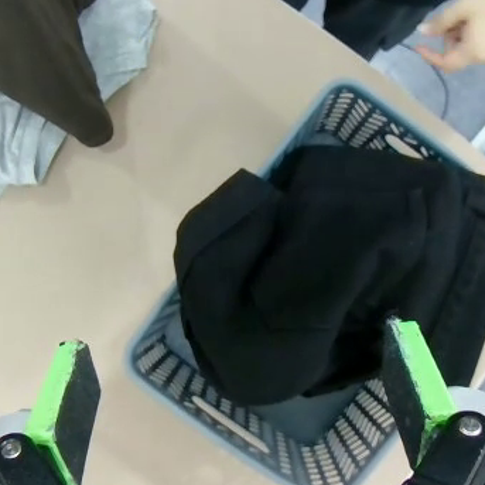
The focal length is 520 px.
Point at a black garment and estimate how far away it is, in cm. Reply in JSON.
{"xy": [296, 263], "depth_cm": 35.7}
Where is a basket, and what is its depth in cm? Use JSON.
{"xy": [324, 463], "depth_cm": 44.8}
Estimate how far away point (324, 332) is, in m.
0.33
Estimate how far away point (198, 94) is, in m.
0.53
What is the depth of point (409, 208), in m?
0.37
